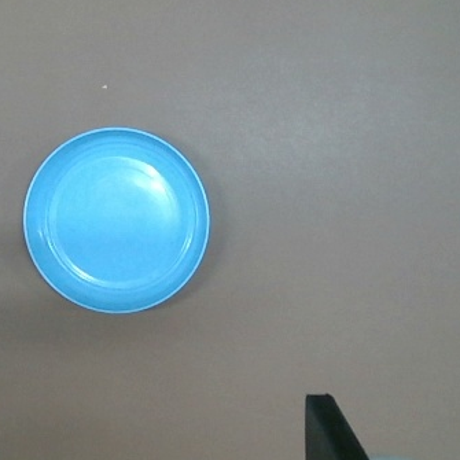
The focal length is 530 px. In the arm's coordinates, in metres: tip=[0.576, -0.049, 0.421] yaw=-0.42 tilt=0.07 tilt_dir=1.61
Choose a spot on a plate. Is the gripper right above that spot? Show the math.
Plate: pixel (116, 213)
Where the gripper would land: (183, 247)
Offset right in the picture ≈ -0.072 m
Offset up in the picture ≈ 0.038 m
Picture right, in the arm's axes = (cos(yaw), sin(yaw)) = (cos(-0.42), sin(-0.42)) = (0.913, -0.408)
Picture up, in the arm's axes = (-sin(yaw), cos(yaw)) = (0.408, 0.913)
Move = offset right * picture right + offset up * picture up = -0.072 * (0.913, -0.408) + 0.038 * (0.408, 0.913) = (-0.050, 0.064) m
Goal = tip + move = (0.576, -0.049) + (-0.050, 0.064) = (0.526, 0.015) m
Length of the move = sqrt((-0.050)^2 + 0.064^2) = 0.081 m
Lined up (within 0.02 m)? 0.081 >= 0.02, so no
